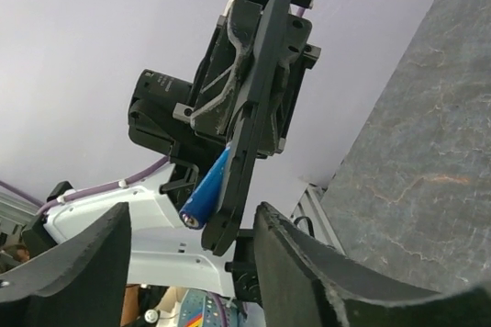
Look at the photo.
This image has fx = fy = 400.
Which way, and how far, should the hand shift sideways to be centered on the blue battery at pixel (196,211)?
0.2cm right to line up with the blue battery at pixel (196,211).
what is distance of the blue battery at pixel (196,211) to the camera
It's about 14.6cm away.
